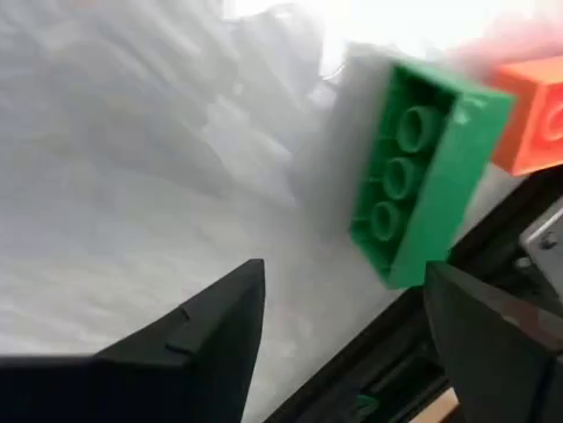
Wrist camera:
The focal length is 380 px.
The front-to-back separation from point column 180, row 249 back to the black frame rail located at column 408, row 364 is 5 centimetres.
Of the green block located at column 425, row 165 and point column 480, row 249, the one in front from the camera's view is the green block located at column 425, row 165.
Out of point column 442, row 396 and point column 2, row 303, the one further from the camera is point column 442, row 396.
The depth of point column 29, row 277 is 12 centimetres.
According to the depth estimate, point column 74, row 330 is 14 centimetres from the camera.
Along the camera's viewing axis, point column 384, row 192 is 13 centimetres out.
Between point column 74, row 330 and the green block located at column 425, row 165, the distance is 13 centimetres.
